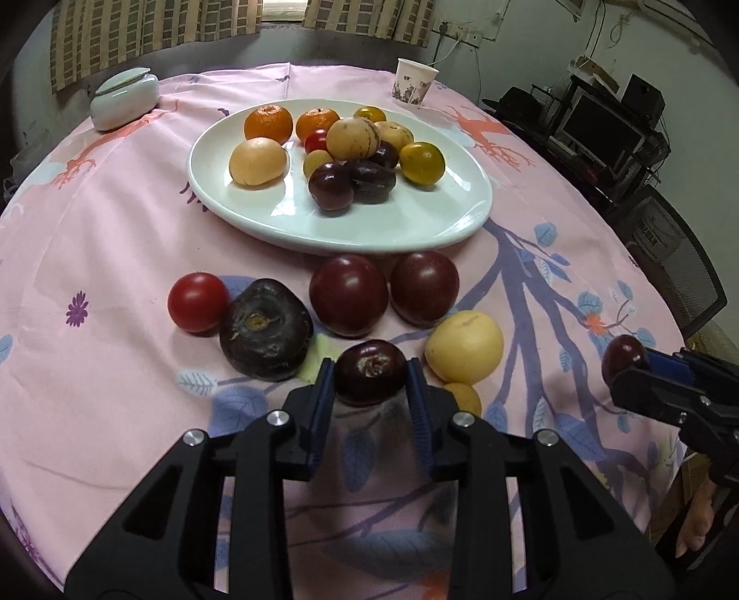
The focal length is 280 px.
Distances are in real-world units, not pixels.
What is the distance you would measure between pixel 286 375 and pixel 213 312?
0.148 ft

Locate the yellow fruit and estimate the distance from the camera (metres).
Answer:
[464, 346], 0.122 metres

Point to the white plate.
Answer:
(259, 221)

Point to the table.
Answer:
(101,258)

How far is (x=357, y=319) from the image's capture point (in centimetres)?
13.2

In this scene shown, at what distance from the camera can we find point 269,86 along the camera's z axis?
0.38 m

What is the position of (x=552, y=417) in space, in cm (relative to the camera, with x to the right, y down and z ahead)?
(11.4, 7.7, 13.7)

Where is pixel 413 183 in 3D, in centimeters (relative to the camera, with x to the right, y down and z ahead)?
(4.0, -9.9, 24.1)

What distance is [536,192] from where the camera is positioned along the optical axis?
29.8cm

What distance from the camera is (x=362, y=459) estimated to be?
0.358 ft

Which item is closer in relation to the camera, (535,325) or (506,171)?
(535,325)

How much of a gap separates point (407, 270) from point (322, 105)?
10.21 inches

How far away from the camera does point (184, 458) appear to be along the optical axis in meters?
0.05

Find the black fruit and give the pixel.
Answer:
[265, 336]

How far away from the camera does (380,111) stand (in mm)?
259

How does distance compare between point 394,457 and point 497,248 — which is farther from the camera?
point 497,248

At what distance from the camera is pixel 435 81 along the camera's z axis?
588 mm

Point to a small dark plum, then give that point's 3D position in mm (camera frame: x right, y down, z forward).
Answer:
[369, 378], at (0, 32, 104)

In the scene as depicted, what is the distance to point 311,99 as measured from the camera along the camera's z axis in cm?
27.1

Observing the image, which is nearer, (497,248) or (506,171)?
(497,248)

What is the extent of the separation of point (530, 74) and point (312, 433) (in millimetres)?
1683

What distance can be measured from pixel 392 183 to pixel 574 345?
187mm
